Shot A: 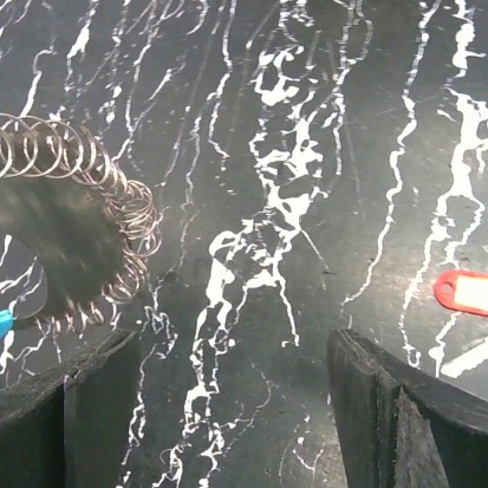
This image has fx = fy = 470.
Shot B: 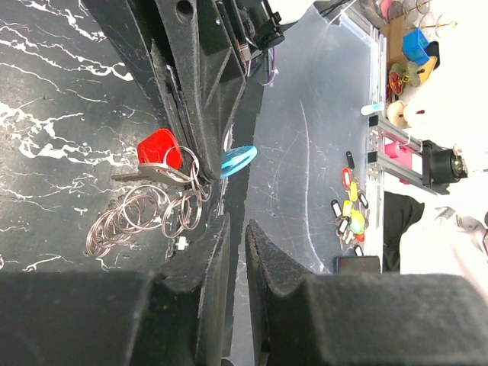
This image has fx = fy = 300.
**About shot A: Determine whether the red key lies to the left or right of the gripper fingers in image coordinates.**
right

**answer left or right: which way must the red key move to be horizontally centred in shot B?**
right

